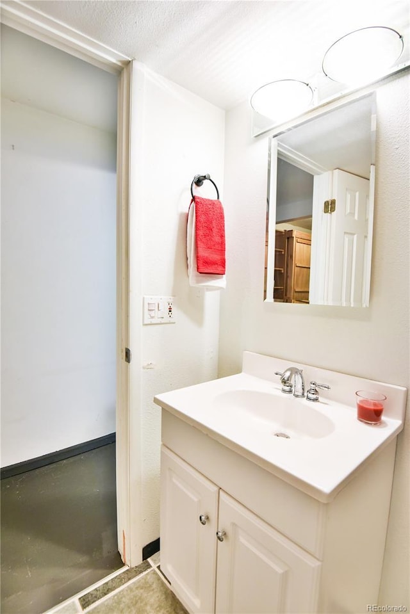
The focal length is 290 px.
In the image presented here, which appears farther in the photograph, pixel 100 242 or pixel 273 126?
pixel 100 242

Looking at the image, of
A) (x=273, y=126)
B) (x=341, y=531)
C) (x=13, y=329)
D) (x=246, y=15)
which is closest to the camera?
(x=341, y=531)

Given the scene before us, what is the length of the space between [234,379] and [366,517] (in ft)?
2.09

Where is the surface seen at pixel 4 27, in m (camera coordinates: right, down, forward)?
(-0.78, -1.09, 1.11)

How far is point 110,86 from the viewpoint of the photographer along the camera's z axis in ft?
4.92

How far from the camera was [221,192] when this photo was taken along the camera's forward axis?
154cm

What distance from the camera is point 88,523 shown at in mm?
1490

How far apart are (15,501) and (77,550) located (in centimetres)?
57

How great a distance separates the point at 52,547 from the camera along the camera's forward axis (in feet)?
4.38

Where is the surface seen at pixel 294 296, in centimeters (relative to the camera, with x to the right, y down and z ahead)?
(38, -5, 121)

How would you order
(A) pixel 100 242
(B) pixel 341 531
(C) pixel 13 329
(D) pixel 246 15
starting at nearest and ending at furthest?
(B) pixel 341 531 → (D) pixel 246 15 → (C) pixel 13 329 → (A) pixel 100 242

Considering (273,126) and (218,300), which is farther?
(218,300)

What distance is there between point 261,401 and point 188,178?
1.07 metres

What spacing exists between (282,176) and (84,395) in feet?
6.43

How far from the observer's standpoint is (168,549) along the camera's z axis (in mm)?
1057

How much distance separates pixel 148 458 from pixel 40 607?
0.62 meters

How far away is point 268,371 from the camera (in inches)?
50.5

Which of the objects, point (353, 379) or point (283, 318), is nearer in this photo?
point (353, 379)

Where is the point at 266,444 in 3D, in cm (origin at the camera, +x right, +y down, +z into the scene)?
(16, 36, 74)

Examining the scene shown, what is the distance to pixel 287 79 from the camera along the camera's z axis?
3.75 ft

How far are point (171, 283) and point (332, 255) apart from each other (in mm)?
701

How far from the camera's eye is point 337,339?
1078 mm

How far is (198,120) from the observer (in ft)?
4.61
